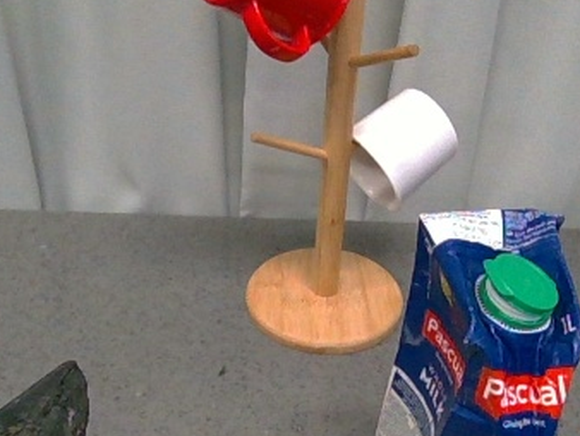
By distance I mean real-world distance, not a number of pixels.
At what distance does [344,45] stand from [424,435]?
25.3 centimetres

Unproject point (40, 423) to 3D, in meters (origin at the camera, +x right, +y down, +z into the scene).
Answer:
(-0.030, 0.025, 0.081)

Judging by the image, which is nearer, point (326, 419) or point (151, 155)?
point (326, 419)

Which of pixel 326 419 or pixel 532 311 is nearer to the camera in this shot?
pixel 532 311

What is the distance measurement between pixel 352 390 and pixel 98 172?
1.109ft

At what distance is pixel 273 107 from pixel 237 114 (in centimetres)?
5.1

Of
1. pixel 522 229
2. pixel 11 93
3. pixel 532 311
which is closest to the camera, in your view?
pixel 532 311

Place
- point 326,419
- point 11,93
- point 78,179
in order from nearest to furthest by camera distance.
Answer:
1. point 326,419
2. point 11,93
3. point 78,179

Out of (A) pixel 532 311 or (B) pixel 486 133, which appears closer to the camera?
(A) pixel 532 311

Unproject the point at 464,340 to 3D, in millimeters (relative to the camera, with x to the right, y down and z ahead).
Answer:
(72, 51, 281)

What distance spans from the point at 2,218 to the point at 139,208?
0.129m

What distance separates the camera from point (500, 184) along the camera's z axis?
0.682m

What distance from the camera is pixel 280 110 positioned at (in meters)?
0.612

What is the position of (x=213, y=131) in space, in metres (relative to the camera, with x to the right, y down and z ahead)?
(-0.071, -0.080, 0.645)

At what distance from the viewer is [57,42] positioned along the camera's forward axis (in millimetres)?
608

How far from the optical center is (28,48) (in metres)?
0.616

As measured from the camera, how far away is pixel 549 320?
27.3cm

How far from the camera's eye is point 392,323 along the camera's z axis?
0.539 meters

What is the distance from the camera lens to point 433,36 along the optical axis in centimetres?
58.8

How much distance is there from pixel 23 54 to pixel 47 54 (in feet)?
0.069

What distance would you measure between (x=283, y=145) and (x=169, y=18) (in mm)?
193

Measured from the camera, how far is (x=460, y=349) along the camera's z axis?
0.292 metres

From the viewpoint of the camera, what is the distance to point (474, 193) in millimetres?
689
